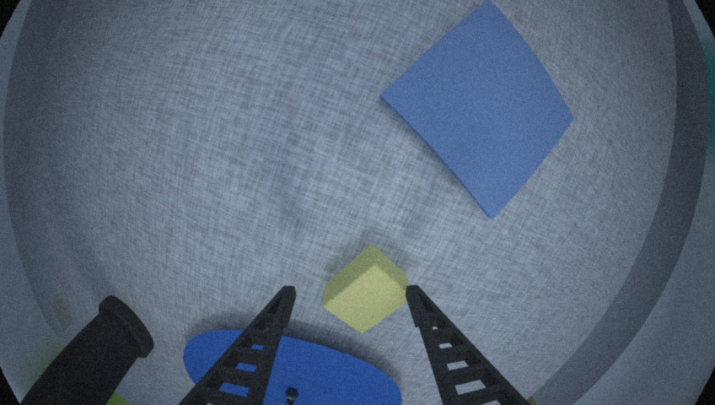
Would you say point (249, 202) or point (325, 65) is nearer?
point (325, 65)

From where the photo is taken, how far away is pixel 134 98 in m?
0.120

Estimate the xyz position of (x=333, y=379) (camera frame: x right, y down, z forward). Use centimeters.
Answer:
(-2.3, 16.8, 19.0)

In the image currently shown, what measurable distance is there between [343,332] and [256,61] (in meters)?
0.201

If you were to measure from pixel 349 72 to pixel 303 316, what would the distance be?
0.171 m

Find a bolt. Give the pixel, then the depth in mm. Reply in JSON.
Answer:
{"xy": [291, 396], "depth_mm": 186}

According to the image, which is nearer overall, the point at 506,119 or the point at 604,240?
the point at 506,119

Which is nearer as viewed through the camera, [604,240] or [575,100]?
[575,100]

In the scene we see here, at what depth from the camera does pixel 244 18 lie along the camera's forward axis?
111 mm

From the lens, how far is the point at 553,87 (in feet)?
0.387

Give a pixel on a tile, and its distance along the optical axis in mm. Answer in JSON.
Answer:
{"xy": [482, 106], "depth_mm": 123}

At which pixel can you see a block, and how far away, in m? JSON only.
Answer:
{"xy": [366, 290], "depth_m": 0.134}

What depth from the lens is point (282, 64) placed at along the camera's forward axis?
0.401ft

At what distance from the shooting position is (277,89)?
127mm

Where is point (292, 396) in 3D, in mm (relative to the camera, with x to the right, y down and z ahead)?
(-66, 195, 185)

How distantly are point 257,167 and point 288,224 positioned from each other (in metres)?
0.040

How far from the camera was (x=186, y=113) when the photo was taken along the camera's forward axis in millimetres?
127

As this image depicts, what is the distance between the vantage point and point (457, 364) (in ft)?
0.643

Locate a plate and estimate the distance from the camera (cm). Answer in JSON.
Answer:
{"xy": [298, 372], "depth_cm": 18.7}

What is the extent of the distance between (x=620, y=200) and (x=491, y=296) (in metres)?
0.189

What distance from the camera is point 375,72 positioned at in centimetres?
12.5
